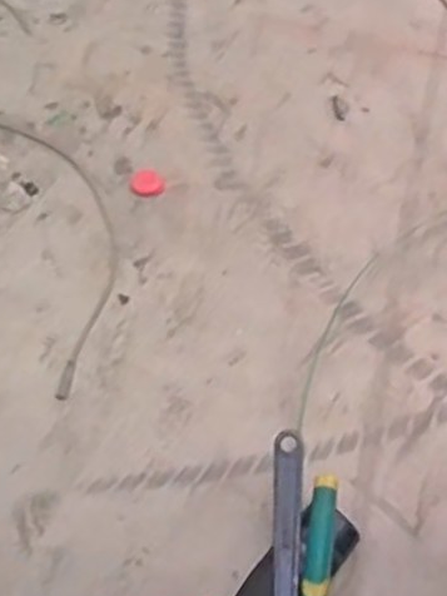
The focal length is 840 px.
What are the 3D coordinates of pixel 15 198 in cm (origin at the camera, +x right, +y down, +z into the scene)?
(-21.8, -10.8, 93.4)

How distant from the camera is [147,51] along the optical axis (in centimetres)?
105.3

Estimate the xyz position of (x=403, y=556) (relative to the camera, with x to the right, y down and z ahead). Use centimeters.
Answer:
(15.2, 21.5, 71.0)

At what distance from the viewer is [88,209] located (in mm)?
924

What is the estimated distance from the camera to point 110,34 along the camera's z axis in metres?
1.07

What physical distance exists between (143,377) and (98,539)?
15.0 cm

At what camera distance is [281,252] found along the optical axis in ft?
2.89

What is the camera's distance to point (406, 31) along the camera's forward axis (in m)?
1.05

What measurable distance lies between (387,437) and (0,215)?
1.520 feet

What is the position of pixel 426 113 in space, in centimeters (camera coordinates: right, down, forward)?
(24.2, -22.1, 97.1)

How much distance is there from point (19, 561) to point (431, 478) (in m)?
0.35

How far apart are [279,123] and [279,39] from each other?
15.4cm

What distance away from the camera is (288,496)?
26.48 inches

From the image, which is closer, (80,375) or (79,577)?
(79,577)

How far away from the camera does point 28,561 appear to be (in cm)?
73.5

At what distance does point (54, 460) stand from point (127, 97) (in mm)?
449

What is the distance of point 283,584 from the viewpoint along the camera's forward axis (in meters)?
0.65

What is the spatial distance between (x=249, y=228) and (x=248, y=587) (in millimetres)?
376

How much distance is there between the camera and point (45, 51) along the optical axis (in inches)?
41.63
